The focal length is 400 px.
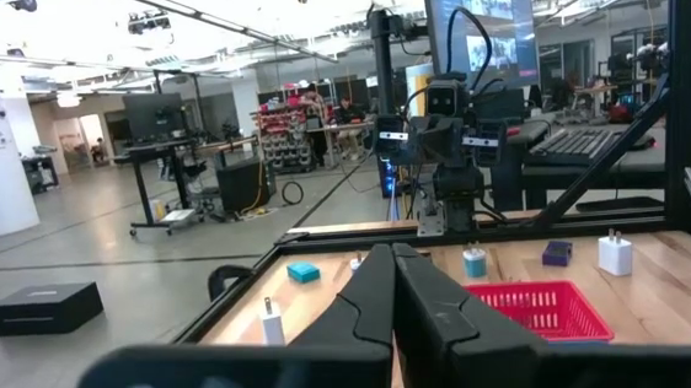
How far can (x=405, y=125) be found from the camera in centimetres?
60.0

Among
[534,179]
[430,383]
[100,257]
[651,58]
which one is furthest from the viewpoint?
[651,58]

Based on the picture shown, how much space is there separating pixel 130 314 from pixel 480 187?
8.106ft

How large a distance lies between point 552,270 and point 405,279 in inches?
23.31

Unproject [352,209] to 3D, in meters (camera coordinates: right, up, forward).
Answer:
(0.067, -0.143, 3.738)

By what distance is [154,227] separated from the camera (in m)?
4.232

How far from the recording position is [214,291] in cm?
69.0

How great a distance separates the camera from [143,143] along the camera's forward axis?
142.70 inches

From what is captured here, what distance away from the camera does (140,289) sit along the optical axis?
9.323ft

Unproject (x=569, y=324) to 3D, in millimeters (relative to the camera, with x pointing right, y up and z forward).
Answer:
(242, -141, 421)

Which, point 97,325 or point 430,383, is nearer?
point 430,383

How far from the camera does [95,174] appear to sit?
227.41 inches

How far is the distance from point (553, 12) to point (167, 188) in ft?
16.798

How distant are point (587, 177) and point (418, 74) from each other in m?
0.544

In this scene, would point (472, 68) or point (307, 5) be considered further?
point (307, 5)

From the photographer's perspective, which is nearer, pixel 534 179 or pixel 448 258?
pixel 448 258

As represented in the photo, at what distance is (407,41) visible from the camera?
1.188 meters

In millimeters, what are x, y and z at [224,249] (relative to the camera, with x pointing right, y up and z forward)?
(-1013, -469, 3369)

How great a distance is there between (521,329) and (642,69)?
5.534m

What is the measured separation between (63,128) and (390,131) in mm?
5903

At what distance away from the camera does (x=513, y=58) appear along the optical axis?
1286 millimetres

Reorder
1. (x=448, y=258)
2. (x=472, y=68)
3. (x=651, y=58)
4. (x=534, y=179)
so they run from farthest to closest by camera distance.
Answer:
(x=651, y=58) → (x=472, y=68) → (x=534, y=179) → (x=448, y=258)

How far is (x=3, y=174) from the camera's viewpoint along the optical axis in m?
4.405
